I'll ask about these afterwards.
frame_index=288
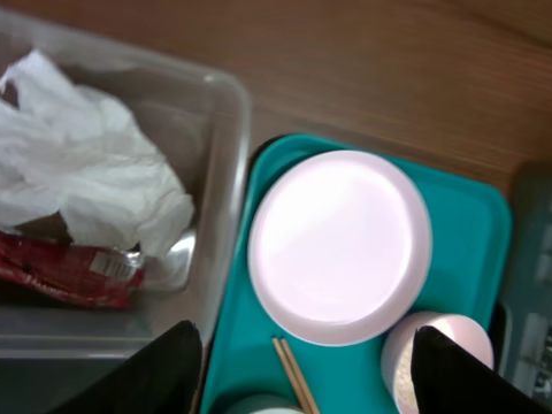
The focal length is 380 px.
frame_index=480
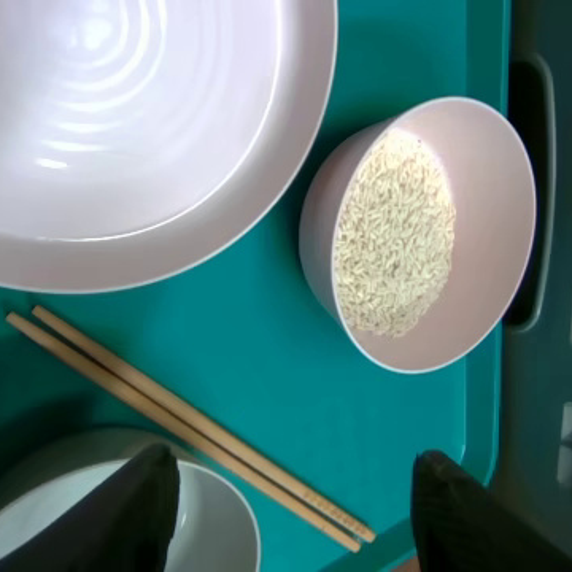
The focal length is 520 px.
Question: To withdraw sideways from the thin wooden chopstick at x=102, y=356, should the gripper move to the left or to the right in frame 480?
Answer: Right.

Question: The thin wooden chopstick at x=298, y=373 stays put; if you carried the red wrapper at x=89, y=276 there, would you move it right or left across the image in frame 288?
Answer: Right.

